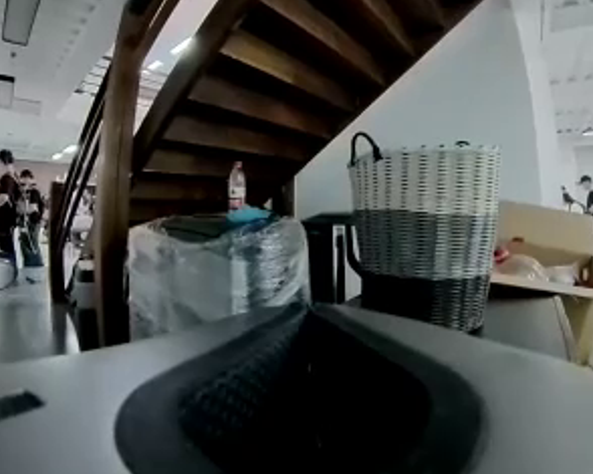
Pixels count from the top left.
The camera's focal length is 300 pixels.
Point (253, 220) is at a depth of one thousand ninety-nine millimetres.
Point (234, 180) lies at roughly one thousand one hundred ninety-three millimetres from the camera.
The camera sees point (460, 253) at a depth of six hundred ten millimetres.
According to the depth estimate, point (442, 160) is five hundred fifty-seven millimetres from the camera.
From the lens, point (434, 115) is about one thousand seven hundred forty-seven millimetres away.
